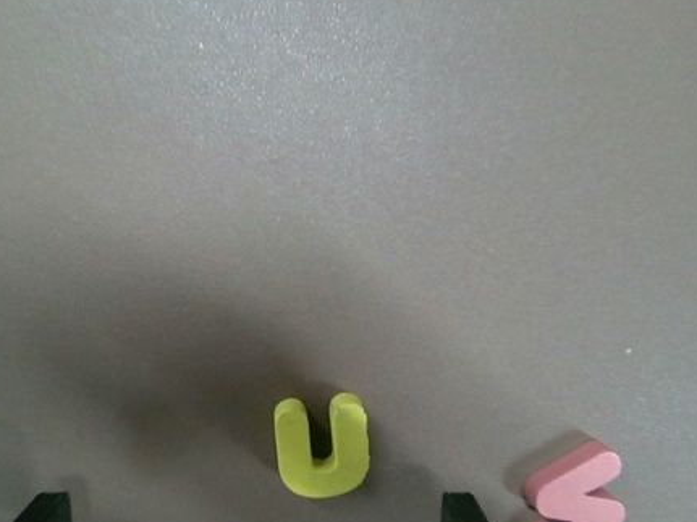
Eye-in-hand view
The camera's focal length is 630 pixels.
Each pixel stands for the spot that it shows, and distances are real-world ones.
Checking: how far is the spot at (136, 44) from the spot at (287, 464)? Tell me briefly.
Best guess: 10.8 centimeters.
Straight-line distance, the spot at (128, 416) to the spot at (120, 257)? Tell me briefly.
~4.1 centimeters
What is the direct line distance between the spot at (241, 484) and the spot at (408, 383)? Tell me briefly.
Roughly 5.1 centimeters in a straight line.
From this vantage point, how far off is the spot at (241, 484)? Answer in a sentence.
That's 16.1 centimeters.
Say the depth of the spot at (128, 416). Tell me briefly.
Close to 15.5 centimeters.
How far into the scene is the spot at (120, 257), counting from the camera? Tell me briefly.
Somewhere near 15.0 centimeters.
